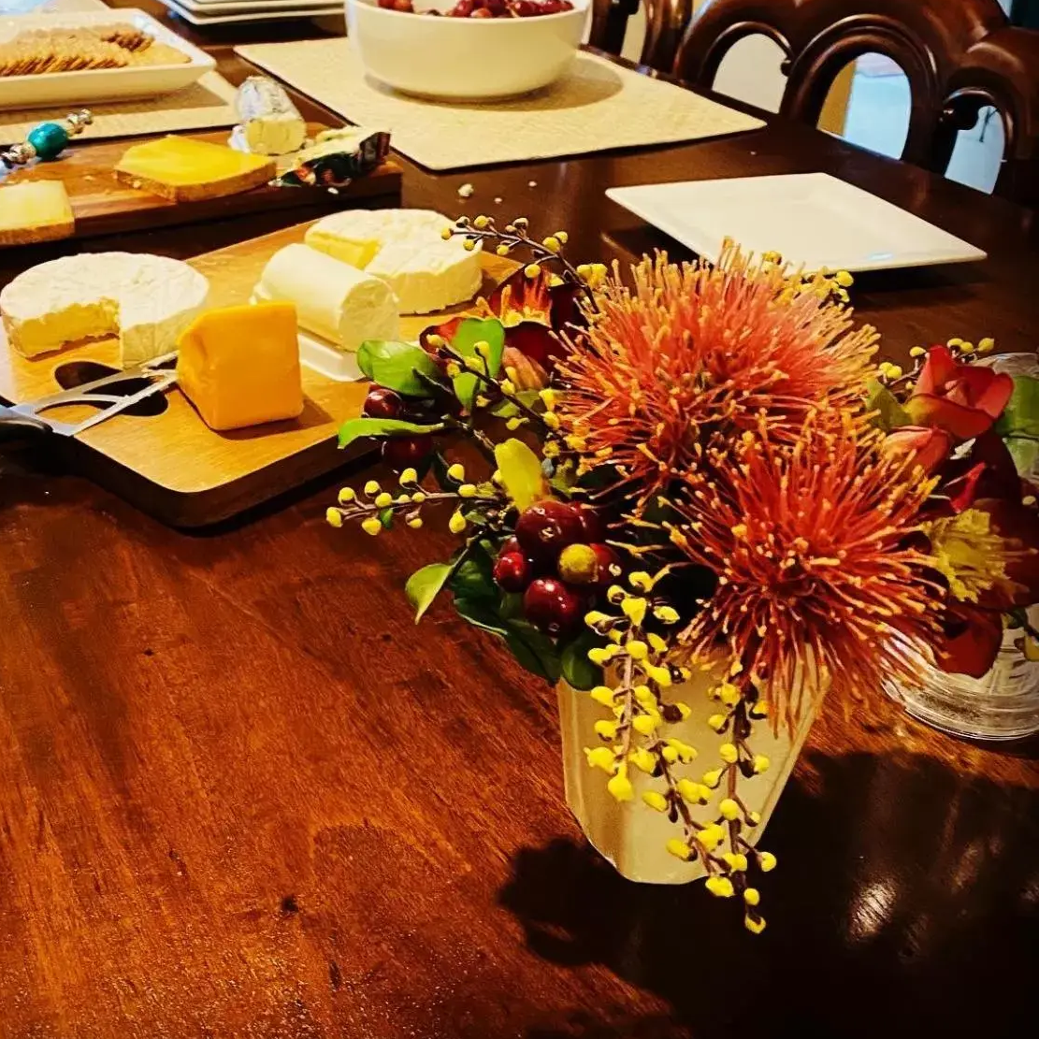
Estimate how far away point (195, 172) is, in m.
1.179
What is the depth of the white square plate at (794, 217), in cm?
114.1
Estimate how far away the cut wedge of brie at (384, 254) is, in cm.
97.0
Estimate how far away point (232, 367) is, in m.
0.792
